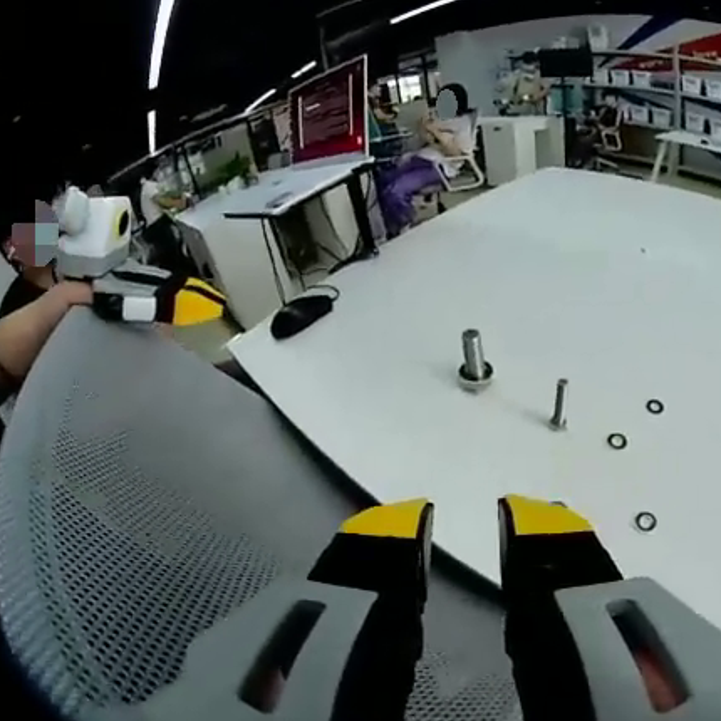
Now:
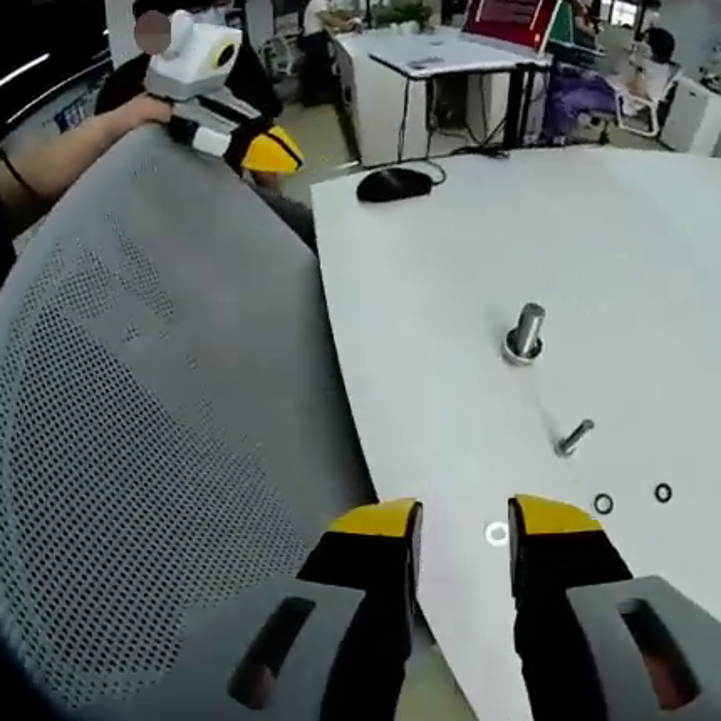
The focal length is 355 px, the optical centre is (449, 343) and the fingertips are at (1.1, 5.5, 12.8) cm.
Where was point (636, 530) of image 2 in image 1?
[655, 452]
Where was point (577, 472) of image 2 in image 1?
[579, 432]
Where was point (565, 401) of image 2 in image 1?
[536, 392]
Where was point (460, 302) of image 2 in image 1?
[406, 370]
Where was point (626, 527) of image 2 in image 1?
[644, 455]
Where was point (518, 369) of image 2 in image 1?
[482, 392]
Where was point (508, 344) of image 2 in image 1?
[463, 377]
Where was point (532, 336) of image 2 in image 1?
[479, 360]
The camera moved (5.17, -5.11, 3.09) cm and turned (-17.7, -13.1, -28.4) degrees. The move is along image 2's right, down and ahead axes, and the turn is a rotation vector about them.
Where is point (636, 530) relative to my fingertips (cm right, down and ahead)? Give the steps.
Same point in image 1: (655, 452)
Lens distortion: too large to triangulate
Depth by eye: about 24.2 cm
Right of the camera: about 15.9 cm
Down from the camera: about 16.0 cm
From the fingertips = (right, down, depth) - fingertips = (15.9, 16.0, 24.2) - (1.1, 5.5, 12.8) = (14.8, 10.5, 11.4) cm
Between the fingers? no
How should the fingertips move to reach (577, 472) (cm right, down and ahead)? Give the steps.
Same point in image 1: (579, 432)
Lens distortion: large, but it mostly cancels out here
Corrected for the turn = (579, 432) rotated by (17.7, 13.1, 28.4) degrees = (631, 401)
Parallax in y = 401 - 472 = -71 px
Pixels from centre = 401 - 343 = 58 px
Depth = (focal length * move down - pixels from centre * move ahead) / parallax = (355 * (-5.11) - 58 * 3.09) / (-71) = (-1814.05 - 179.22) / (-71) = -1993.27 / (-71) = 28.1 cm
Right of the camera: about 11.1 cm
Down from the camera: about 11.2 cm
From the fingertips = (right, down, depth) - fingertips = (11.1, 11.2, 28.1) - (1.1, 5.5, 12.8) = (10.0, 5.7, 15.3) cm
Between the fingers? no
